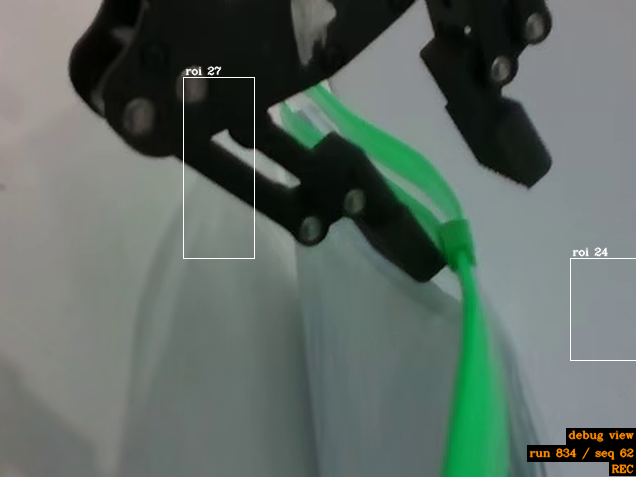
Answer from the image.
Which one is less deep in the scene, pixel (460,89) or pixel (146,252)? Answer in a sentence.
Pixel (460,89) and pixel (146,252) differ in depth, and the closer of them is pixel (460,89).
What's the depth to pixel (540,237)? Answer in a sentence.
The estimated depth of pixel (540,237) from the camera is 444 mm.
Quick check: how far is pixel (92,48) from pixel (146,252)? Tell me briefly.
Straight-line distance, pixel (92,48) to pixel (146,252): 200 mm.
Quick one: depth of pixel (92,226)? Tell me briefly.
From the lens, pixel (92,226) is about 342 mm away.
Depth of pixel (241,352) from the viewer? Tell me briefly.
In camera coordinates, pixel (241,352) has a depth of 374 mm.
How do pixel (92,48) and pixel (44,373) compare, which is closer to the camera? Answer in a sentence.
In this photo, of pixel (92,48) and pixel (44,373), the one closer to the camera is pixel (92,48).
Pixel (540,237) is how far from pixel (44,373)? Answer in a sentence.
A straight line from pixel (44,373) to pixel (540,237) would be 235 mm long.
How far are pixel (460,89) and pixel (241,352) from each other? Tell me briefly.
From pixel (460,89) to pixel (241,352) it is 191 mm.
